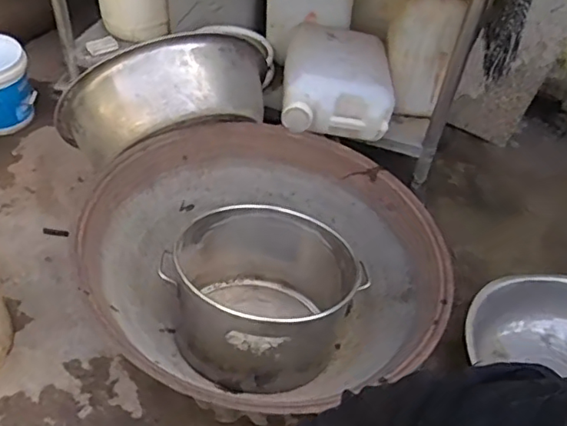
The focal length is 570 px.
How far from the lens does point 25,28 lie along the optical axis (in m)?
2.17

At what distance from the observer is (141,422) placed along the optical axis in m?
1.34

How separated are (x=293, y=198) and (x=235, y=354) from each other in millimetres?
584

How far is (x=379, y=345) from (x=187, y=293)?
1.653 ft

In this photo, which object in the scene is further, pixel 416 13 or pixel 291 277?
pixel 416 13

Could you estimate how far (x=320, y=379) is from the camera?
4.350 feet

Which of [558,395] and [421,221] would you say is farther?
[421,221]

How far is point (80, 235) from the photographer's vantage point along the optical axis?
124.6cm

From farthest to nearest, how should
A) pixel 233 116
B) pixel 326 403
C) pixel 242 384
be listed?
1. pixel 233 116
2. pixel 242 384
3. pixel 326 403

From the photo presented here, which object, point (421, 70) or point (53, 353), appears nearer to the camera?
point (53, 353)

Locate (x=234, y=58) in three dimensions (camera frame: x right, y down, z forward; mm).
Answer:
(-137, -432, 1586)

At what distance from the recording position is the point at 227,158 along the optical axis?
5.213ft

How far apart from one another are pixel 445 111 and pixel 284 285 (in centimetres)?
82.9

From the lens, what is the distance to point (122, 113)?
4.936ft

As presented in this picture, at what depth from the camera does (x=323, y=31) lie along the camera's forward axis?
1902 mm

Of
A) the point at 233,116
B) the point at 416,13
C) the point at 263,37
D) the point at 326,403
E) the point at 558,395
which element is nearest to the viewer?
the point at 558,395

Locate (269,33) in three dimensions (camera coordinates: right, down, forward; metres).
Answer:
(-0.052, -0.660, 2.082)

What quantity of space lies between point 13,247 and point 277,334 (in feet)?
3.21

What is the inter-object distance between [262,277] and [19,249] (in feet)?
2.43

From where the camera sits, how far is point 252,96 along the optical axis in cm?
164.3

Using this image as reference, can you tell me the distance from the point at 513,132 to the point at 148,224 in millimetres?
1610

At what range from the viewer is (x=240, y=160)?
5.251ft

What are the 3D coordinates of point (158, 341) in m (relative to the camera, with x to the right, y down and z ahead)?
(-0.280, 0.289, 1.270)
